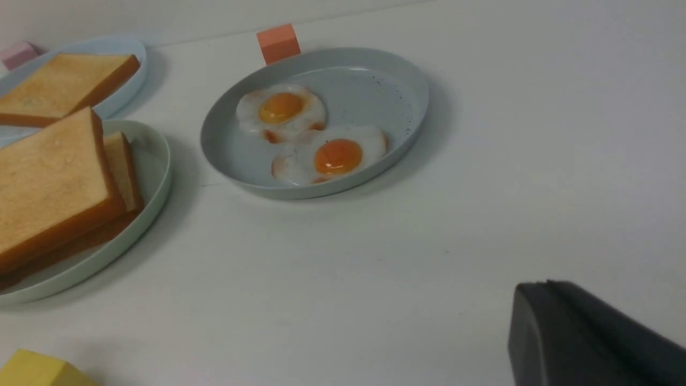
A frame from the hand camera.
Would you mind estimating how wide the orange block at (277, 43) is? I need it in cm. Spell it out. Three centimetres
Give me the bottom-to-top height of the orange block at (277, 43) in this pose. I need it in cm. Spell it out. Four centimetres
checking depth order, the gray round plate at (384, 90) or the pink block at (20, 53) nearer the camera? The gray round plate
